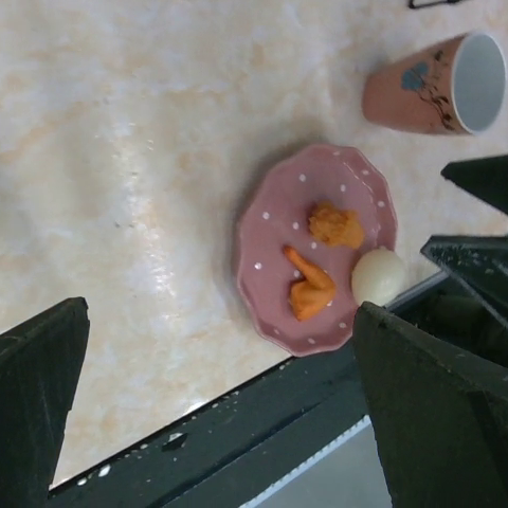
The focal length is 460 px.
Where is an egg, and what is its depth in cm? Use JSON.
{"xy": [381, 270], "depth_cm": 43.2}
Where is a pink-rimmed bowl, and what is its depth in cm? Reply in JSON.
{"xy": [328, 174], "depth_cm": 42.7}
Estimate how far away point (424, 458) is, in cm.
9.7
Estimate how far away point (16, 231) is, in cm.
30.6
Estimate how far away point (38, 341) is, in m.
0.11
